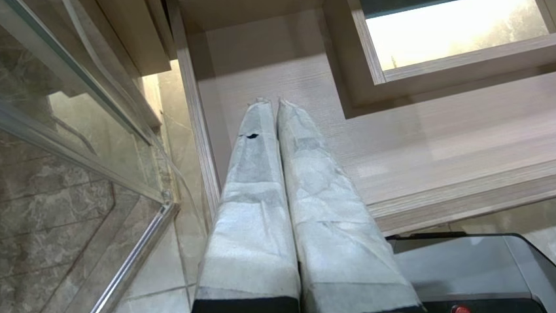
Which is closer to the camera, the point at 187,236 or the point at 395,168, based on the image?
the point at 395,168

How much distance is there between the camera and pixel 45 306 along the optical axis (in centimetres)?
72.7

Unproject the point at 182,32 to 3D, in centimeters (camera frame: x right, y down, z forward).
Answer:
(-13.0, -16.7, 54.7)

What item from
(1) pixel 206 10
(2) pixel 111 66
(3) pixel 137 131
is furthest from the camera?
(3) pixel 137 131

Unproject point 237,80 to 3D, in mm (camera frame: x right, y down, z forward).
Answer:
(-66, -121, 658)

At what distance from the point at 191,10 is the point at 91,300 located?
1.766 ft

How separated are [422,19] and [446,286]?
44.1cm

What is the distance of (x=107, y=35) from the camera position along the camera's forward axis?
0.493m

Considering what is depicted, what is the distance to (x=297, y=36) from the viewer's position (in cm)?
68.4

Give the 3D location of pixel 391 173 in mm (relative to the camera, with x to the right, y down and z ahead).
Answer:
(173, 25, 675)

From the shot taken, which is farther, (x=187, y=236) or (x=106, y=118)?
(x=187, y=236)

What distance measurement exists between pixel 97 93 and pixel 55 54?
119 mm

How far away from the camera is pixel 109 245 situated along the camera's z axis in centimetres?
76.3

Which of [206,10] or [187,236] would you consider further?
[187,236]

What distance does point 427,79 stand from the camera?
24.22 inches

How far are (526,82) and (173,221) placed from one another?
670 millimetres

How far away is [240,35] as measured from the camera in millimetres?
669

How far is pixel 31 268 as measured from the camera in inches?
28.97

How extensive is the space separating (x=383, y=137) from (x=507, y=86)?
0.242 m

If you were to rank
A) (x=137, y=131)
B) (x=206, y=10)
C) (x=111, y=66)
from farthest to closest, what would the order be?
1. (x=137, y=131)
2. (x=206, y=10)
3. (x=111, y=66)

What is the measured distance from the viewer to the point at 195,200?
2.685 feet

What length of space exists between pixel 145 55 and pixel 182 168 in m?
0.281

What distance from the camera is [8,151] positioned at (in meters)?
0.773
